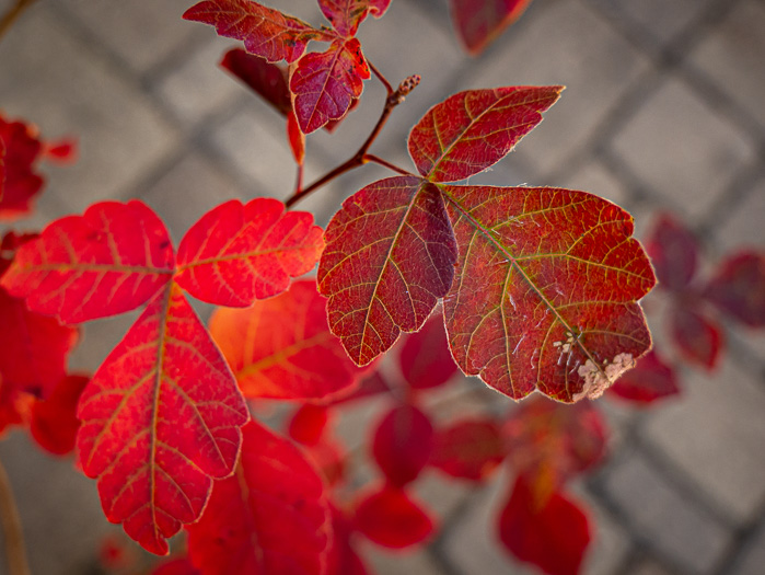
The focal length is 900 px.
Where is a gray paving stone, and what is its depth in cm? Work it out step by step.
Pixel: (683, 149)
Edge pixels: (641, 106), (723, 191)
Size in pixels = √((723 - 641)² + (191 - 106)²) = 118 px
Actual size ≈ 10.0 cm
Distance = focal length · actual size / size in pixels = 900 · 10.0 / 118 = 76.3 cm
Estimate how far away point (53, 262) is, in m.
0.310
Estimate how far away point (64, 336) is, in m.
0.339
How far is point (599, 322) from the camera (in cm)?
28.4
